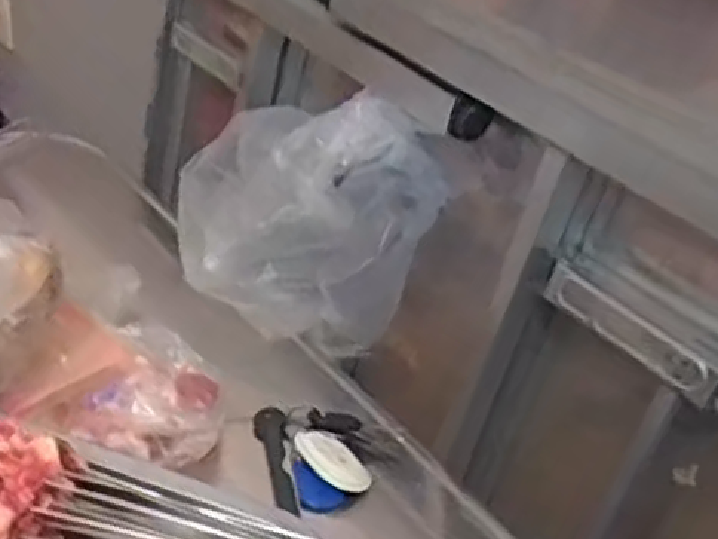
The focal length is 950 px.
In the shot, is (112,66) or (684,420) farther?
(112,66)

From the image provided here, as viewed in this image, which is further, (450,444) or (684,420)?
(450,444)

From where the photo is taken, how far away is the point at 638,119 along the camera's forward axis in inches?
23.31

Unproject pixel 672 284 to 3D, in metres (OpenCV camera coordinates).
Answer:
(0.206, 0.011, 0.647)

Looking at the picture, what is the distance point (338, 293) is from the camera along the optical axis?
690 mm

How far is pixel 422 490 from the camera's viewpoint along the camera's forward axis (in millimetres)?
631

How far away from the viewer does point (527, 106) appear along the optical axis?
623 millimetres

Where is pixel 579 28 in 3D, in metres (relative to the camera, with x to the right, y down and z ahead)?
(0.151, -0.165, 0.683)

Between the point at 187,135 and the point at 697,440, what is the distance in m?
0.563

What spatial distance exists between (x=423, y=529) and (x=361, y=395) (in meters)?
0.099

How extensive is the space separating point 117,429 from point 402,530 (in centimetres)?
21.3

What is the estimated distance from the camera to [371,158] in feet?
1.986

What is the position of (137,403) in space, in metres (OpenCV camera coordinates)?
(-0.132, 0.079, 0.548)

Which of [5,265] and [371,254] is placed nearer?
[5,265]

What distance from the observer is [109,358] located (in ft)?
1.888

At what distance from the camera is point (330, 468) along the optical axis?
0.554 m

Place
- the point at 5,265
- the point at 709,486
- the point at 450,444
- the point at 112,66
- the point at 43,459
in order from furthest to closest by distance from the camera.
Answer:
1. the point at 112,66
2. the point at 450,444
3. the point at 709,486
4. the point at 5,265
5. the point at 43,459

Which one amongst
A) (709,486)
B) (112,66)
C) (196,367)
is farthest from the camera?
(112,66)

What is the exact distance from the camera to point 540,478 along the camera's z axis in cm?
68.4

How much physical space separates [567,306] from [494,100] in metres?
0.143

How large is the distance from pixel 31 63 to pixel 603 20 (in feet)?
3.571

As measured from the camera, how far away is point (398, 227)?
661 millimetres

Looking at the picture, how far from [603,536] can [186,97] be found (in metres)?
0.567
